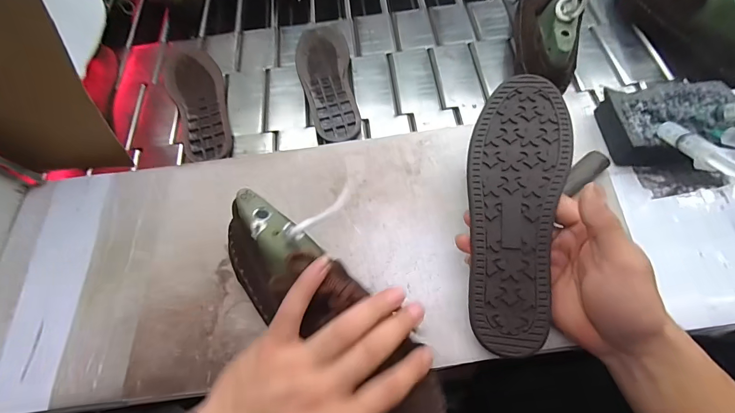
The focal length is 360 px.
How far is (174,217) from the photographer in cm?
38.8

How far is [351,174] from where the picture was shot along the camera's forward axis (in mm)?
403

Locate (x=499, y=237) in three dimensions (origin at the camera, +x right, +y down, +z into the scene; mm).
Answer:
(111, 26, 302)

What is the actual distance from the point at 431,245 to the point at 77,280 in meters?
0.357

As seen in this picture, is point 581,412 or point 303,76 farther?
point 303,76

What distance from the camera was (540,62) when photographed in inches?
17.84

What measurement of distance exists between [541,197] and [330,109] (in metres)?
0.313

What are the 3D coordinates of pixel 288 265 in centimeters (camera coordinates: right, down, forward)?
(-5.8, 4.3, 26.6)

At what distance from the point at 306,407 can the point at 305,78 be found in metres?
0.451

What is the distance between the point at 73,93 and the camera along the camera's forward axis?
359mm

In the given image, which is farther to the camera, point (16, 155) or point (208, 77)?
point (208, 77)

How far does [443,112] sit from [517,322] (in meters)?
0.307

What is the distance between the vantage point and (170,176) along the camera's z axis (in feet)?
1.351

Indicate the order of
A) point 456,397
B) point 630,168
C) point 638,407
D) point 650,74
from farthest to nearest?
point 650,74 > point 456,397 > point 630,168 > point 638,407

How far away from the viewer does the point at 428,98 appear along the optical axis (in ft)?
1.698

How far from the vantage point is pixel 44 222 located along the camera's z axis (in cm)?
39.4

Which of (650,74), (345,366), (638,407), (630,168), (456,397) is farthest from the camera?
(650,74)

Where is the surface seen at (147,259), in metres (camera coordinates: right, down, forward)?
(-0.228, 0.055, 0.372)

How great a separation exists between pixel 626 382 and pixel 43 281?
53.9 centimetres

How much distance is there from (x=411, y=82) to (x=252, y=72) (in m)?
0.247

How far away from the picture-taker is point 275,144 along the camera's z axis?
0.496 metres

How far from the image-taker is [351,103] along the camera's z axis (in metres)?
0.508

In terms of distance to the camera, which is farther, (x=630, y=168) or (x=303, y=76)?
(x=303, y=76)
